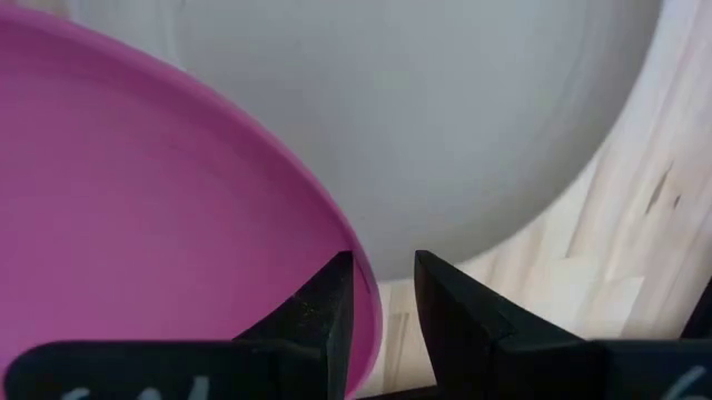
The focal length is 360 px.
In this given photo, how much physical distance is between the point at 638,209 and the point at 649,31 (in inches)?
4.22

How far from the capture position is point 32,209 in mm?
115

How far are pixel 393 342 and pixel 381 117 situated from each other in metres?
0.14

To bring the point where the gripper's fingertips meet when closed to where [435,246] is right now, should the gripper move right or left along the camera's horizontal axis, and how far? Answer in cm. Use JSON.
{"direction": "right", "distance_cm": 3.4}

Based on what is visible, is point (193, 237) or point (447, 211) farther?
point (447, 211)

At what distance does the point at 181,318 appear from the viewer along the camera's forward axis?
0.14 m

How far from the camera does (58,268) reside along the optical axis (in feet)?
0.41

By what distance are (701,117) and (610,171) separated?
0.203 ft

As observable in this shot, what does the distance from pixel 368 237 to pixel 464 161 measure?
2.41 inches

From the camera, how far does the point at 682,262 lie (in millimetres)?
262

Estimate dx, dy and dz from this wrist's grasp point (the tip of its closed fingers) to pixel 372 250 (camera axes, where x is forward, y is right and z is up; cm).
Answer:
(7.9, -0.1, -0.6)

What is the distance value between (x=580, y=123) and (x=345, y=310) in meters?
0.17

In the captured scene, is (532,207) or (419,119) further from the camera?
(532,207)

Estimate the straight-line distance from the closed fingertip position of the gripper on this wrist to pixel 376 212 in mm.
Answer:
72

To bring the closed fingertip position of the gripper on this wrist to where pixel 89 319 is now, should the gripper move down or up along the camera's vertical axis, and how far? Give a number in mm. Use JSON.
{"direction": "down", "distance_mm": 26}

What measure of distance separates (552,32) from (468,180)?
0.253 feet

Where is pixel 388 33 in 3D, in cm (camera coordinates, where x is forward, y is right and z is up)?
(14.7, 1.4, 6.9)

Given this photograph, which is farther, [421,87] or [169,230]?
[421,87]

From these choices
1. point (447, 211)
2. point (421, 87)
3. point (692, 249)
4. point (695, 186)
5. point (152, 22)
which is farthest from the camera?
point (692, 249)

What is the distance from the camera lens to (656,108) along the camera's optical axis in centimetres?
19.8

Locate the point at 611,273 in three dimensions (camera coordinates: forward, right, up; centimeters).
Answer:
(24.6, 17.7, -4.9)

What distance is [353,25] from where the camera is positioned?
0.468ft

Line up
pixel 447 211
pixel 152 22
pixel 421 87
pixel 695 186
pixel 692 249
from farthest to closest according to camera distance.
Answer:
1. pixel 692 249
2. pixel 695 186
3. pixel 447 211
4. pixel 421 87
5. pixel 152 22

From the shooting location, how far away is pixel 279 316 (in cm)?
6.7

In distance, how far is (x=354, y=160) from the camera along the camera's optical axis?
0.17 metres

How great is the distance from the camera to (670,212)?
9.30 inches

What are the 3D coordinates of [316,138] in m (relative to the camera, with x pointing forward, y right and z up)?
(0.157, -0.016, 0.028)
